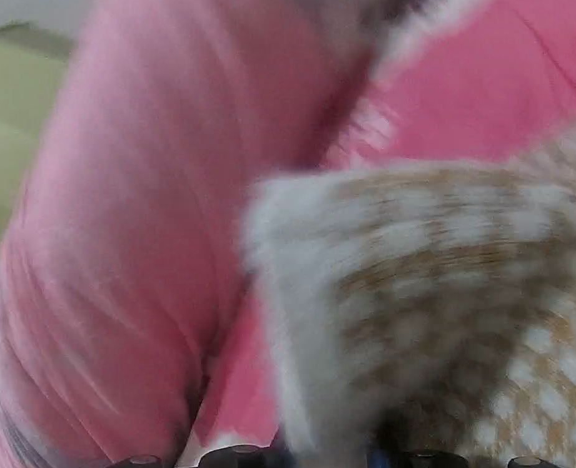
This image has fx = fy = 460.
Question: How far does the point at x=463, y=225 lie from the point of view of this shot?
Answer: around 11.5 cm

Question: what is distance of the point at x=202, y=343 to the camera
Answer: around 54.0 cm

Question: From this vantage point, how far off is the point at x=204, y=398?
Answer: around 60.0 cm

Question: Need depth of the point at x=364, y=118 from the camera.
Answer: around 45.4 cm

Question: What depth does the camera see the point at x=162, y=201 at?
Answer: around 43.9 cm

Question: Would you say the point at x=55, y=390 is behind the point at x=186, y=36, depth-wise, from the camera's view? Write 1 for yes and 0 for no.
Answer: 1

